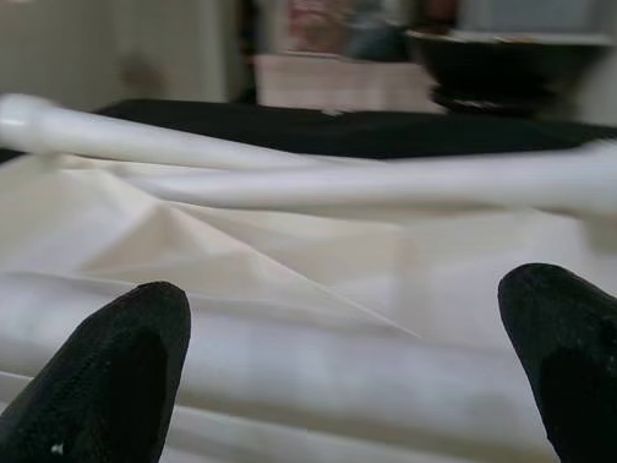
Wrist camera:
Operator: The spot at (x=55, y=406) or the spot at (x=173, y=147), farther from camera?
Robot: the spot at (x=173, y=147)
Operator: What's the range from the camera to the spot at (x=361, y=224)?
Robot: 290 millimeters
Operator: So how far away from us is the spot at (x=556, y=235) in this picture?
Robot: 269 millimeters
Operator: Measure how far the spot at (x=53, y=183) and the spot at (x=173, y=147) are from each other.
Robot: 92 millimeters
